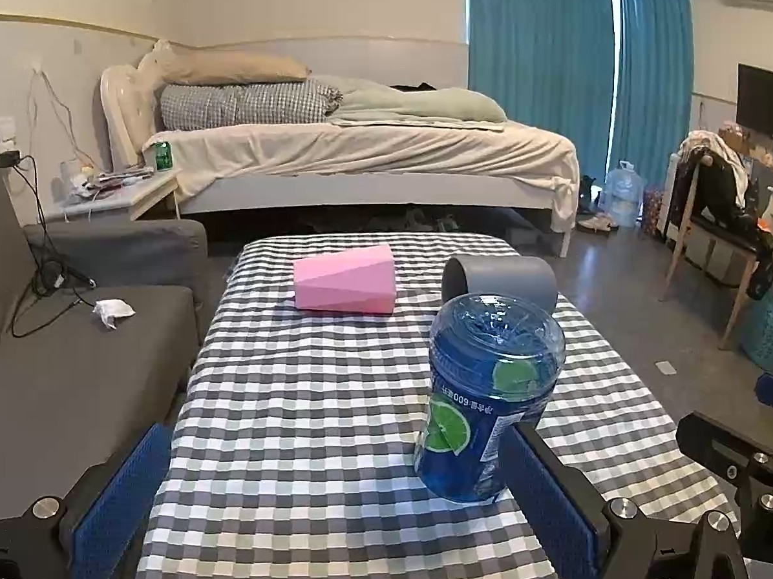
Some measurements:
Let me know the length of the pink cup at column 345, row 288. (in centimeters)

close to 9.5cm

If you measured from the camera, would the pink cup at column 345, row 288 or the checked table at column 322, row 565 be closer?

Closer: the checked table

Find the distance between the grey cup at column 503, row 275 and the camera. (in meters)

It's 0.327m away.

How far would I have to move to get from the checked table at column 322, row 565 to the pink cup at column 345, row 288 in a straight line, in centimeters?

My estimate is 24.8cm.

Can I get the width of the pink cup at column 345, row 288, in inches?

Looks like 2.3in.

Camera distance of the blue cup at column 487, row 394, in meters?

The camera is 0.166m from the blue cup at column 487, row 394.

